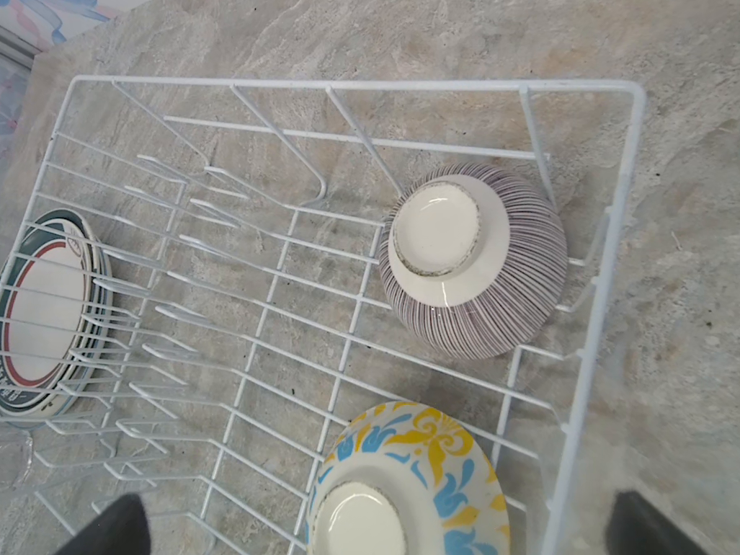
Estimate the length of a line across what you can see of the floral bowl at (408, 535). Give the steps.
True size ≈ 10.4 cm
Edge pixels: (306, 528), (509, 528)
Size in the image = 509 − 306 = 203 px
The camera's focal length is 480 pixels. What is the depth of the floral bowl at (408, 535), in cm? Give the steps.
Depth = focal length × true size ÷ size in the image = 480 × 10.4 ÷ 203 = 24.6 cm
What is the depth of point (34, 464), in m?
0.50
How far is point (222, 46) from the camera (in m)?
0.53
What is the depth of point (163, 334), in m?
0.45
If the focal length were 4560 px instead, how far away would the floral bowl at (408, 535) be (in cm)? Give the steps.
Depth = focal length × true size ÷ size in the image = 4560 × 10.4 ÷ 203 = 233.6 cm
